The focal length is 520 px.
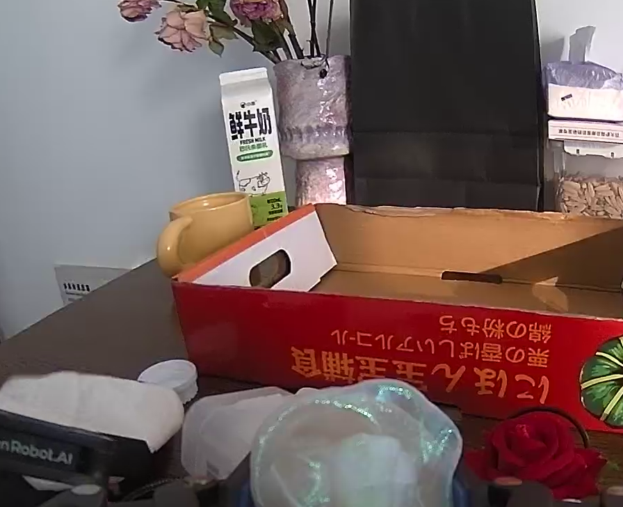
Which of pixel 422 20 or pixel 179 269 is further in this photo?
pixel 422 20

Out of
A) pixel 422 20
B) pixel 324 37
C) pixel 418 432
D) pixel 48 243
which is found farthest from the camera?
pixel 48 243

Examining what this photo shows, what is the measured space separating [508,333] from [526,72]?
0.44m

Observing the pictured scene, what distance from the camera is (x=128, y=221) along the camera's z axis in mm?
1144

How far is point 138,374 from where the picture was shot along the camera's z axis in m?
0.37

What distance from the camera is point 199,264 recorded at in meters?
0.36

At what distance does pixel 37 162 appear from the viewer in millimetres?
1256

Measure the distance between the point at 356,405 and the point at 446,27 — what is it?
0.61 m

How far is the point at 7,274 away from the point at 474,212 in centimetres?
157.1

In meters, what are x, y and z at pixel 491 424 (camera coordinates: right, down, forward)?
(0.099, 0.092, 0.262)

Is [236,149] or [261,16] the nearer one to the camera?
[261,16]

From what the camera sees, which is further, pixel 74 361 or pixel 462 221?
pixel 462 221

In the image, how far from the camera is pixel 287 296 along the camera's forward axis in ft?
0.96

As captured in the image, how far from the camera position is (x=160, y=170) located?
3.435ft

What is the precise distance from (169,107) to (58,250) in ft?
1.94

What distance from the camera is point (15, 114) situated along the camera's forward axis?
4.118ft

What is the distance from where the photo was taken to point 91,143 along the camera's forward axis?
3.712ft

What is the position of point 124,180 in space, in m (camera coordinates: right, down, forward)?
(-0.421, -0.173, 1.110)

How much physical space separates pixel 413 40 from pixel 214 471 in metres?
0.60

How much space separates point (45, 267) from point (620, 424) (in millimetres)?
1485

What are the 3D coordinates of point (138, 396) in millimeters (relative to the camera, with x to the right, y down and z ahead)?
(-95, 75, 264)

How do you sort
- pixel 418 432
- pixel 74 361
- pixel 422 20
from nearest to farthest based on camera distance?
pixel 418 432
pixel 74 361
pixel 422 20

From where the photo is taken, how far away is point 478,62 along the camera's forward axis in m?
0.60
